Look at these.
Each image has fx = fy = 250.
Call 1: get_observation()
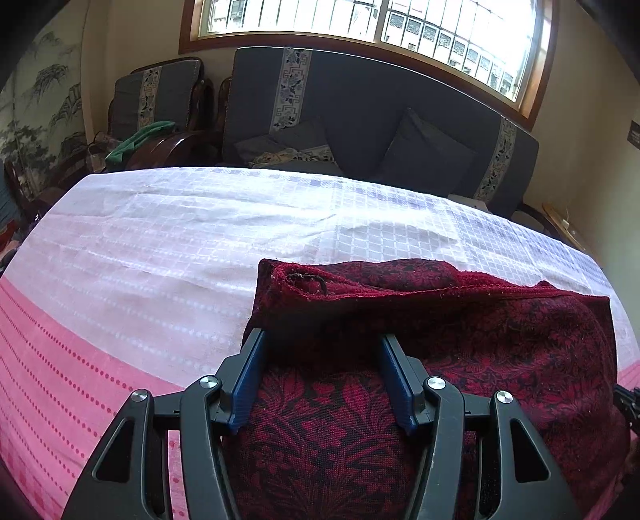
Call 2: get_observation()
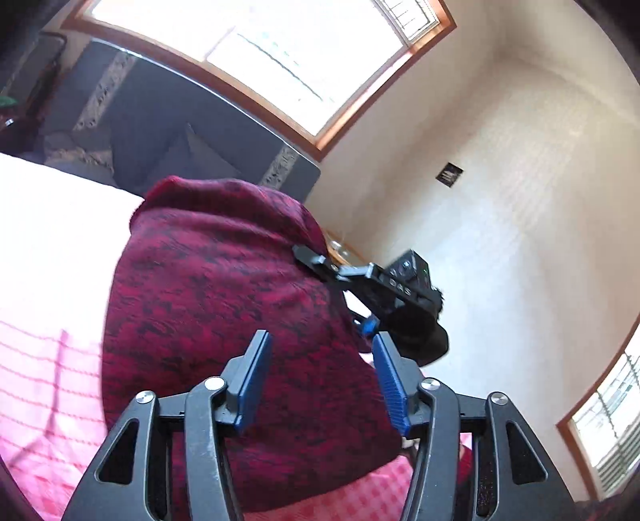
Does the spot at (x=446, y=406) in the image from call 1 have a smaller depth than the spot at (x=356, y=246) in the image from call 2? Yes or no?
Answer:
yes
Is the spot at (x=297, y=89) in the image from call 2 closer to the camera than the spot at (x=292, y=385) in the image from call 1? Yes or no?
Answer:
no
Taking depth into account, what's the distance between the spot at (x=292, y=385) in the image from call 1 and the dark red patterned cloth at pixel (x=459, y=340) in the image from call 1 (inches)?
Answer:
3.7 inches
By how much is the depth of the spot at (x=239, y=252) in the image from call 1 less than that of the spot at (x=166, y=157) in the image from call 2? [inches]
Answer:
24.5 inches
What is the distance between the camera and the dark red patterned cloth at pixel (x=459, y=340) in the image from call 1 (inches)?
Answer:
4.7 inches
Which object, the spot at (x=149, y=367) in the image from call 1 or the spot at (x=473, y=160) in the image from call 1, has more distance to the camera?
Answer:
the spot at (x=473, y=160) in the image from call 1
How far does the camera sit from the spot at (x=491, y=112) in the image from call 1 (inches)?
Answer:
29.8 inches
